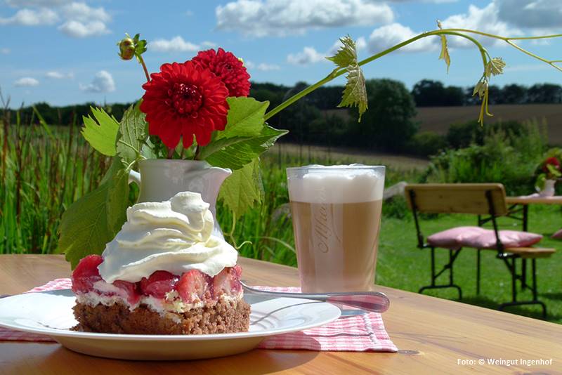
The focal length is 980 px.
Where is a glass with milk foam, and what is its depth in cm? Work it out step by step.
Location: (336, 225)
Edge pixels: (336, 166), (336, 291)
Apparent size = 291 - 166 = 125 px
True size ≈ 10.3 cm
Depth = focal length · true size / apparent size = 980 · 10.3 / 125 = 80.8 cm
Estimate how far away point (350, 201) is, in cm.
80.4
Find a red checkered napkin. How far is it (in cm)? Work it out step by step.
Location: (335, 334)
Edge pixels: (263, 340), (388, 337)
Apparent size = √((388 - 263)² + (340 - 337)²) = 125 px
True size ≈ 9.3 cm
Depth = focal length · true size / apparent size = 980 · 9.3 / 125 = 72.9 cm
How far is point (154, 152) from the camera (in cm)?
79.2
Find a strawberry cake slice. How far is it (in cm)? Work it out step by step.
Location: (160, 303)
Edge pixels: (77, 298), (249, 305)
Apparent size = √((249 - 77)² + (305 - 298)²) = 172 px
True size ≈ 11.7 cm
Depth = focal length · true size / apparent size = 980 · 11.7 / 172 = 66.7 cm
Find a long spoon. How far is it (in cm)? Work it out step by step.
Location: (336, 298)
Edge pixels: (244, 290), (389, 303)
Apparent size = √((389 - 244)² + (303 - 290)²) = 146 px
True size ≈ 10.9 cm
Depth = focal length · true size / apparent size = 980 · 10.9 / 146 = 73.2 cm
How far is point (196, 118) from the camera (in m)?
0.73
